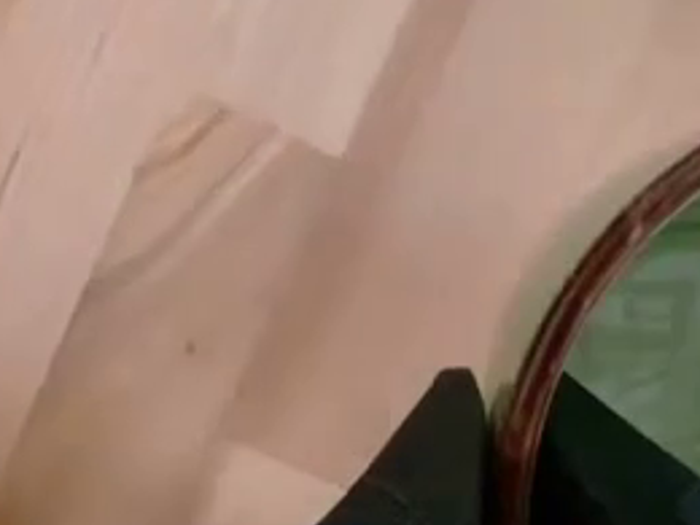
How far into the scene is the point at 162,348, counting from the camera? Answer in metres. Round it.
About 0.23 metres.

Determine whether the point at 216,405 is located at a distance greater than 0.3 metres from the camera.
No.

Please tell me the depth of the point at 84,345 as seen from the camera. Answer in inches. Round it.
About 9 inches.

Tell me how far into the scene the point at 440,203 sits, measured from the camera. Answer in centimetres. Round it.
About 23 centimetres.

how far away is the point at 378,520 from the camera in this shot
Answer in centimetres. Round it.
About 7 centimetres.

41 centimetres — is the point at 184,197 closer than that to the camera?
Yes.

